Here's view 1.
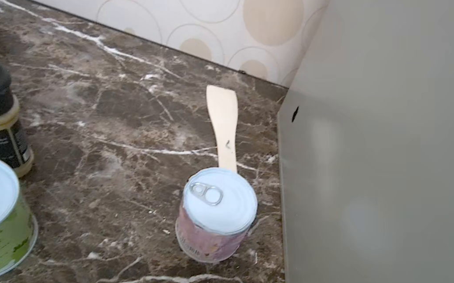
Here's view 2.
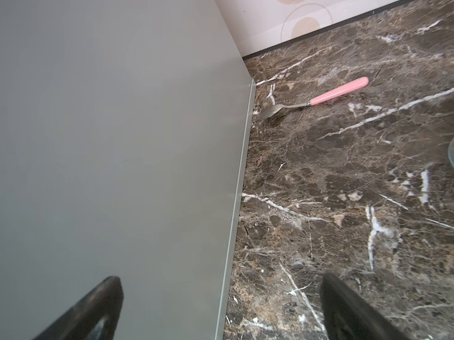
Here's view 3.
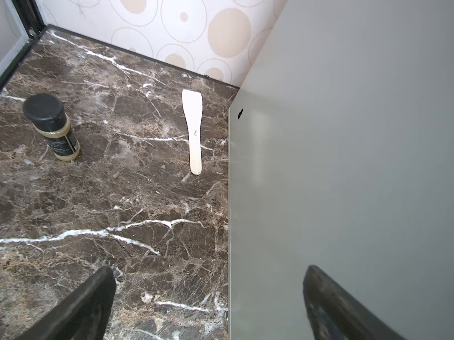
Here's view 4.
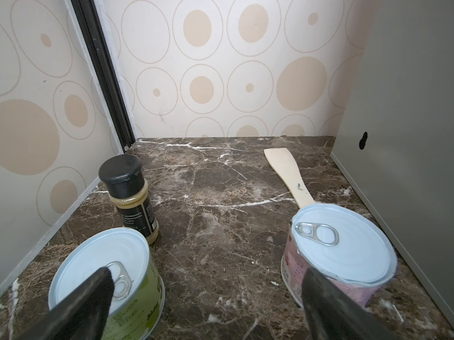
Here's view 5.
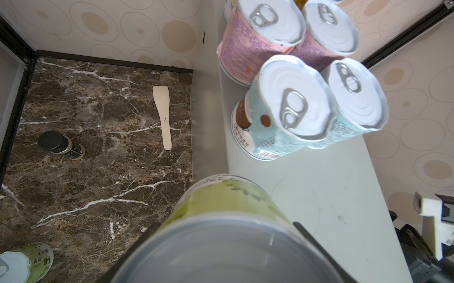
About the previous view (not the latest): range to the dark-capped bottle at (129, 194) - 7.2in
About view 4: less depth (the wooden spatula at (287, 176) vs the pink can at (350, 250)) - The pink can
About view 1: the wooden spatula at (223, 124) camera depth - 18.0in
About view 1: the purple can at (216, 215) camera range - 11.2in
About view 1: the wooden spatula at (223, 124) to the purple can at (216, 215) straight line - 7.7in
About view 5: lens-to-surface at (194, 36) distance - 20.0in
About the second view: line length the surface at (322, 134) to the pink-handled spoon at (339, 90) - 2.8in
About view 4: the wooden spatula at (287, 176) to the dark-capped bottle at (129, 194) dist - 9.9in
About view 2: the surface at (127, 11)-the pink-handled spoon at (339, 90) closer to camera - The surface at (127, 11)
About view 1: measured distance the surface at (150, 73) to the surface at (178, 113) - 3.3in
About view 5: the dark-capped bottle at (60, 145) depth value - 12.9in
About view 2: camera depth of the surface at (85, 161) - 5.5in
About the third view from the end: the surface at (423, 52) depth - 5.2in
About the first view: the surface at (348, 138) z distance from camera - 10.3in
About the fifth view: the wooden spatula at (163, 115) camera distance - 20.1in
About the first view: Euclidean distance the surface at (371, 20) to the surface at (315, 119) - 4.5in
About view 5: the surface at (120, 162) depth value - 17.3in
